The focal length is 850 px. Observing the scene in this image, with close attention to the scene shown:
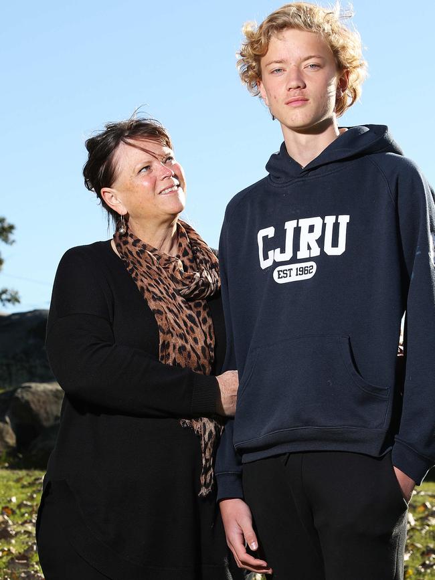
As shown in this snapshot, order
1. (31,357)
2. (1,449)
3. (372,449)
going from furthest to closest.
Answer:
(31,357), (1,449), (372,449)

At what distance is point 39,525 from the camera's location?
10.8 feet

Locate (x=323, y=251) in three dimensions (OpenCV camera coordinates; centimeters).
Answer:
(33, -12, 265)

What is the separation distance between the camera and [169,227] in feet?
12.1

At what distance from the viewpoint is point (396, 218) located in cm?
262

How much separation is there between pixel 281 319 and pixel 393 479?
594mm

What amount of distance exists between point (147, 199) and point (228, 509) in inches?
54.6

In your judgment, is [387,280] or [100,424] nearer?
[387,280]

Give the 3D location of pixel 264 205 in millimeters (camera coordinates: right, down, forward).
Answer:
(160, -290, 2926)

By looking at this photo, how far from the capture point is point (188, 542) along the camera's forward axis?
316 cm

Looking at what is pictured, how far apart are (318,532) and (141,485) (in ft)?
2.80

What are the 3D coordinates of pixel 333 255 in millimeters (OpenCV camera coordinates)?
(360, -108, 2637)

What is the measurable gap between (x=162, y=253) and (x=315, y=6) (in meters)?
1.18

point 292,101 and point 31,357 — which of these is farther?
point 31,357

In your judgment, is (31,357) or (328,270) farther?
(31,357)

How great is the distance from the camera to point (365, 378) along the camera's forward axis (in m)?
2.51

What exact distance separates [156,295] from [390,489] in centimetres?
137

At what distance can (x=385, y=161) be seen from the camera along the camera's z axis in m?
2.71

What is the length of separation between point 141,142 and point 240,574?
1.83 meters

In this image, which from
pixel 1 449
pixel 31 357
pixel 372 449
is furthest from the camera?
pixel 31 357

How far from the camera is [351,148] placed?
2742 mm

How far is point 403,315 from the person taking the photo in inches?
103

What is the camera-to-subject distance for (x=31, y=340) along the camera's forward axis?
15719 mm
